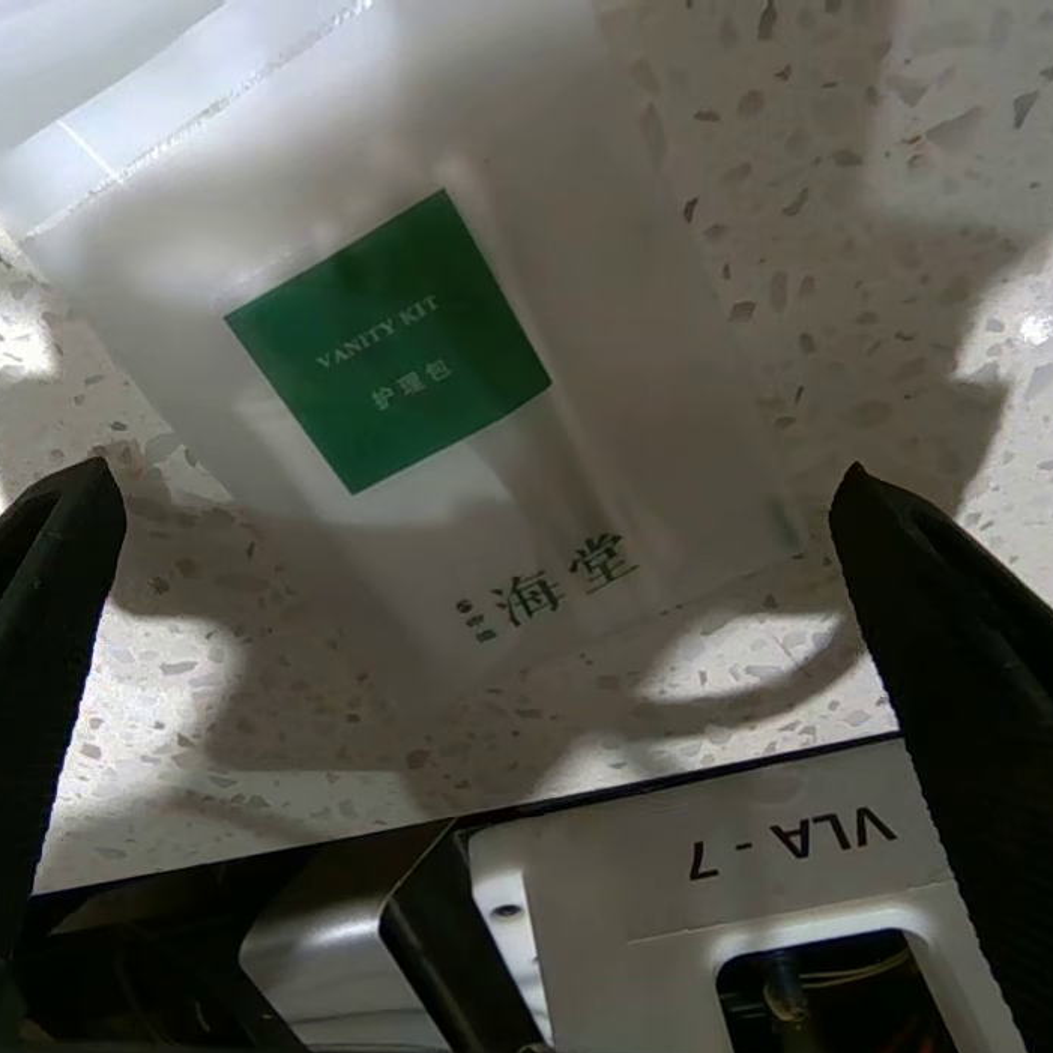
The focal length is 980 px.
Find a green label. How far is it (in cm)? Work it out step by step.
Pixel: (389, 347)
Endpoints: (290, 409), (498, 287)
Apparent size = √((498 − 290)² + (409 − 287)²) = 241 px
Physical size ≈ 3.0 cm
Distance from the camera = focal length × physical size ÷ apparent size = 980 × 3.0 ÷ 241 = 12.2 cm
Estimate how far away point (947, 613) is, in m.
0.11
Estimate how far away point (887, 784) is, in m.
0.29
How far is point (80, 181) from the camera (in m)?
0.11
